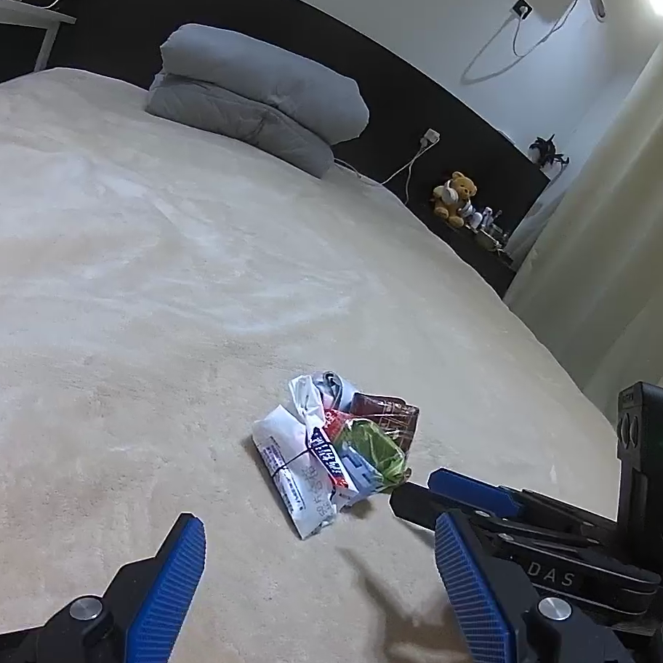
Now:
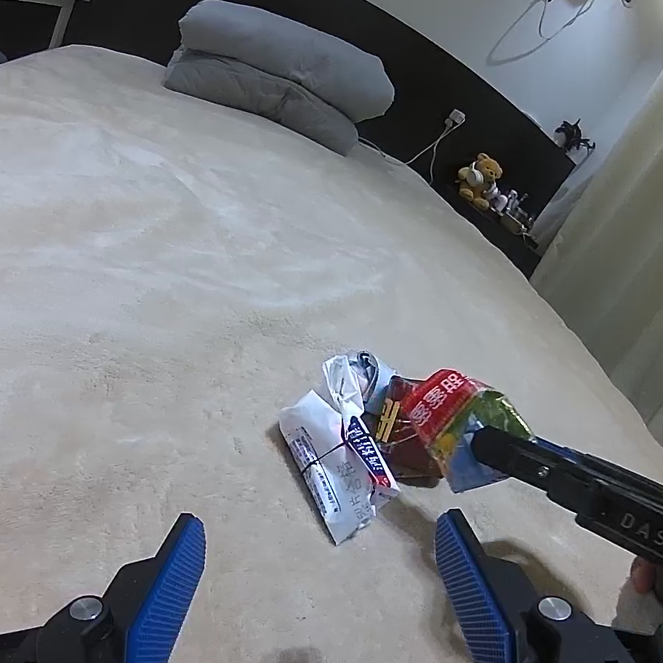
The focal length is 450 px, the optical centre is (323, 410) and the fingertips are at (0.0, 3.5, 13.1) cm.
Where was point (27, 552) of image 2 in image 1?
[36, 539]
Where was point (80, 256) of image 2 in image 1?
[70, 287]
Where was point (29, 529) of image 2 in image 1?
[37, 521]
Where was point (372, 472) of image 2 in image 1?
[332, 475]
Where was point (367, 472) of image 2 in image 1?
[328, 475]
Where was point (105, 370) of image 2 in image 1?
[98, 389]
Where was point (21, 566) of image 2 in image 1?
[31, 551]
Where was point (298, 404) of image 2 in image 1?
[267, 417]
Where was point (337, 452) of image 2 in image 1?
[302, 458]
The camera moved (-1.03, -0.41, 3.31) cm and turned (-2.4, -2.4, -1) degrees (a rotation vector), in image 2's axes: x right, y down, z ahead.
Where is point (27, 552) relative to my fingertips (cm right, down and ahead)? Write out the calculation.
In image 1: (36, 539)
Lens distortion: large, but it mostly cancels out here
Without the rotation = (36, 539) rotated by (2.4, 2.4, 1) degrees = (63, 511)
Shift in y = 511 - 552 = -41 px
Pixels from centre = 511 - 410 = 101 px
Depth = (focal length * move down - pixels from centre * move ahead) / shift = (450 * (-0.41) - 101 * 3.31) / (-41) = (-184.5 - 334.31) / (-41) = -518.81 / (-41) = 12.7 cm
Right of the camera ~ -10.4 cm
Down from the camera ~ 4.9 cm
Offset = (right, down, depth) - fingertips = (-10.4, 4.9, 12.7) - (0.0, 3.5, 13.1) = (-10.4, 1.4, -0.4) cm
Between the fingers? no
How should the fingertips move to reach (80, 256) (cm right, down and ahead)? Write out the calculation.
In image 1: (70, 287)
Lens distortion: too large to triangulate
Depth by eye ~ 25.2 cm
Right of the camera ~ -15.9 cm
Down from the camera ~ -10.1 cm
Offset = (right, down, depth) - fingertips = (-15.9, -10.1, 25.2) - (0.0, 3.5, 13.1) = (-15.9, -13.6, 12.1) cm
Between the fingers? no
